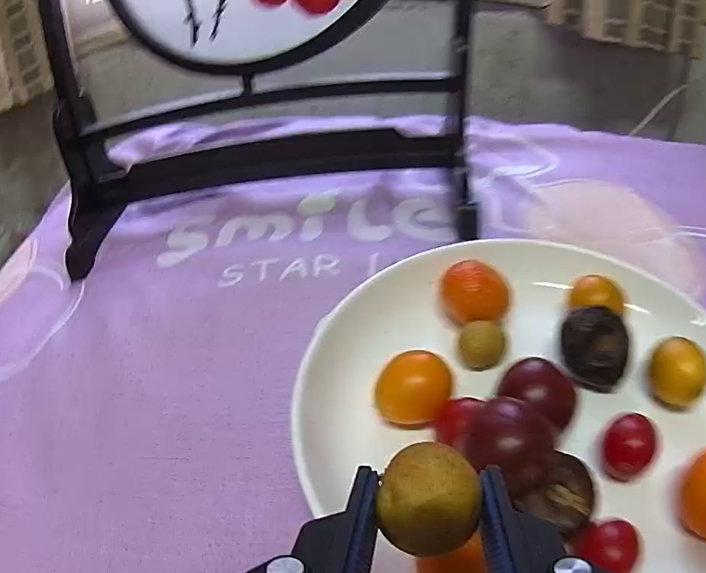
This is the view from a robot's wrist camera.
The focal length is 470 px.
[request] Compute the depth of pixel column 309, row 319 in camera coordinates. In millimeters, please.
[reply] 290 mm.
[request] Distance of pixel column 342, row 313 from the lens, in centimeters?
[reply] 25 cm.
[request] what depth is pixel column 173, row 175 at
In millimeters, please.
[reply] 403 mm.
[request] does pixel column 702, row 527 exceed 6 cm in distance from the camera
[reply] Yes.
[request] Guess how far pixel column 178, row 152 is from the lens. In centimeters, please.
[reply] 40 cm.
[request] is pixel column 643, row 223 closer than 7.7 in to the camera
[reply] No.
